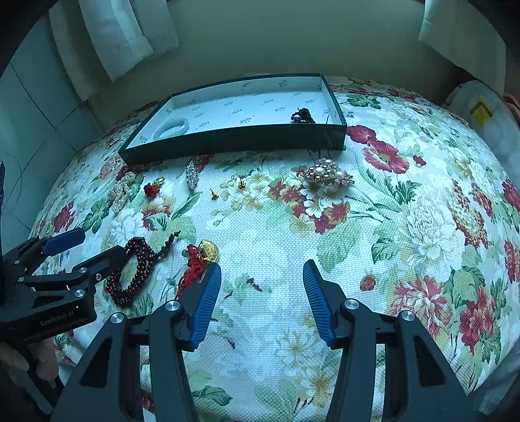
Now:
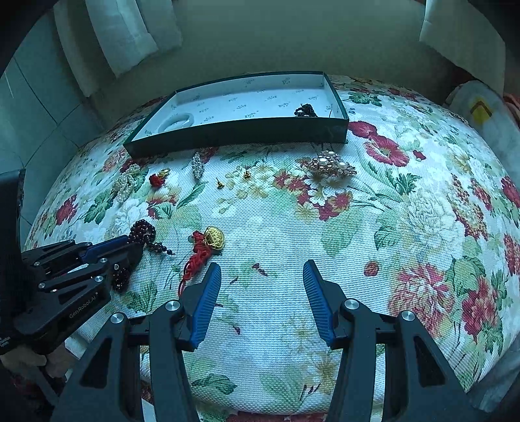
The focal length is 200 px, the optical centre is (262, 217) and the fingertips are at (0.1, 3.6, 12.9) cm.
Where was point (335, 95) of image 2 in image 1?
[333, 98]
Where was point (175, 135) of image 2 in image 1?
[169, 143]
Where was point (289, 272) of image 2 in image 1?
[284, 288]
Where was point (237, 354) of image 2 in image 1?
[232, 368]
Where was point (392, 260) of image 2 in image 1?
[389, 274]
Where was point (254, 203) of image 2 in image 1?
[249, 215]
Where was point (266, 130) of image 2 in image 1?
[261, 137]
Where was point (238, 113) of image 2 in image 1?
[234, 118]
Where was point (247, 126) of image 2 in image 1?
[242, 133]
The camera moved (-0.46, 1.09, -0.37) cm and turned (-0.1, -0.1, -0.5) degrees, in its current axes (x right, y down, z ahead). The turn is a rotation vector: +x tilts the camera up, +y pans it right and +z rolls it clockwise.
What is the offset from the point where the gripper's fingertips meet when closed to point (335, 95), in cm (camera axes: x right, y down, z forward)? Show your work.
Match in image 1: (333, 98)
Lens distortion: too large to triangulate
Depth ~ 23.6 cm
Right of the camera ~ 10.7 cm
Down from the camera ~ -17.8 cm
From the fingertips = (right, down, depth) - fingertips = (10.7, -17.8, 23.6) - (0.1, 3.6, 12.9) = (10.6, -21.4, 10.7) cm
Is that point where the fingertips would close? no
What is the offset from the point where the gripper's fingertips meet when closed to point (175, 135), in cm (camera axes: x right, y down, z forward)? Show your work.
Match in image 1: (169, 143)
Lens distortion: too large to triangulate
Depth ~ 23.6 cm
Right of the camera ~ -11.8 cm
Down from the camera ~ -11.1 cm
From the fingertips = (right, down, depth) - fingertips = (-11.8, -11.1, 23.6) - (0.1, 3.6, 12.9) = (-11.9, -14.7, 10.7) cm
Is that point where the fingertips would close? no
